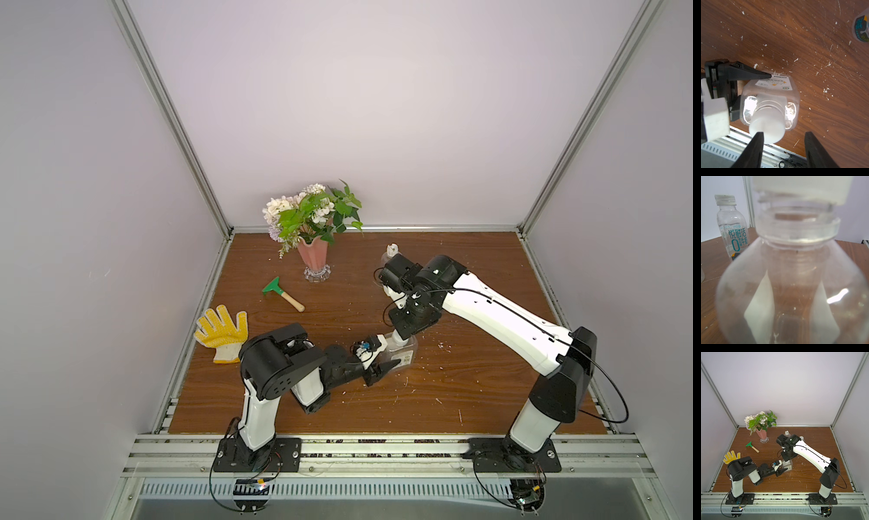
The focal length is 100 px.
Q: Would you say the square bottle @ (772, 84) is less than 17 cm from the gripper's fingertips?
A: yes
